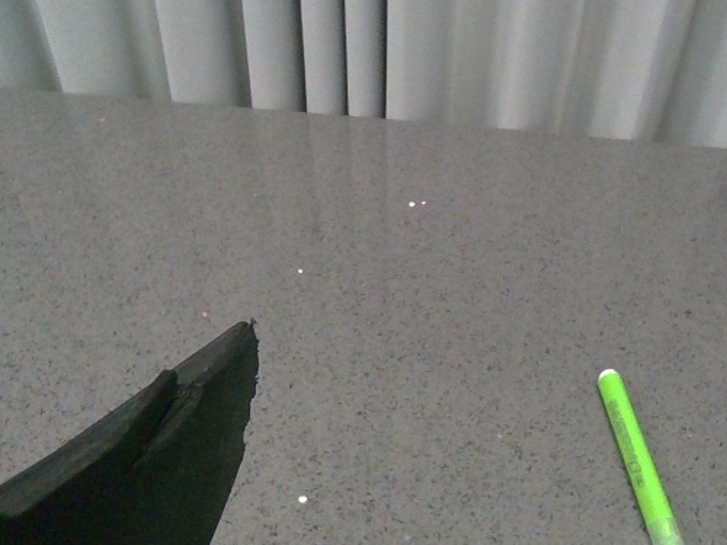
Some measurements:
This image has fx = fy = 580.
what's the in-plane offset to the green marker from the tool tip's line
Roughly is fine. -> right: 10 cm / down: 20 cm
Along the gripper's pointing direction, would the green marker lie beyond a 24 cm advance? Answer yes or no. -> no
